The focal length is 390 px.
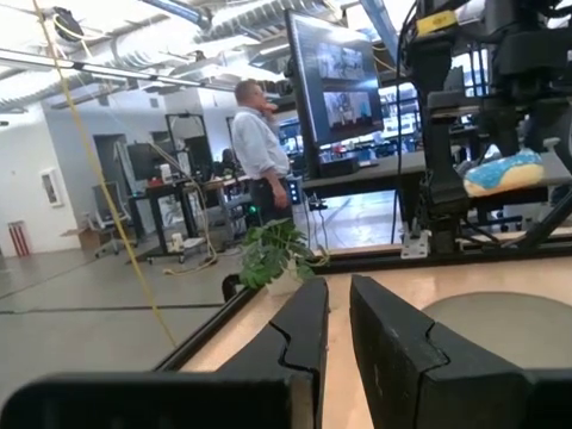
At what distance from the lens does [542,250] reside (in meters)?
0.66

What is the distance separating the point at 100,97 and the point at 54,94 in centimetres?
66.1

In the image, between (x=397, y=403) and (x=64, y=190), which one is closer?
(x=397, y=403)

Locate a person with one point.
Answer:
[260, 143]

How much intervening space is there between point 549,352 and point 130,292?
3552 mm

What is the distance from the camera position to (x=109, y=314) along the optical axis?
3.06 meters

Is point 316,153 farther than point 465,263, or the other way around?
point 316,153

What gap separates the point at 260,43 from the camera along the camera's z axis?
4964 mm

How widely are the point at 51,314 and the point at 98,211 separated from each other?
225.2 centimetres

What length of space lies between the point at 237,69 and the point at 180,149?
134.0 centimetres

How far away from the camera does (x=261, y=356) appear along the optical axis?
0.06 metres

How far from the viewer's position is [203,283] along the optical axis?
3.33 meters

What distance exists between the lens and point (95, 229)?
5.23m

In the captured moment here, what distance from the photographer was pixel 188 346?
0.57 meters

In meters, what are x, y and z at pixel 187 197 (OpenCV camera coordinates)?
(-1.089, -0.192, 4.324)

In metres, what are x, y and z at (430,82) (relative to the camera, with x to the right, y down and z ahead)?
(0.243, -0.222, 0.640)

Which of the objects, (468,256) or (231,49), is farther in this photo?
(231,49)

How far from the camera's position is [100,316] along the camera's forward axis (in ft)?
9.97
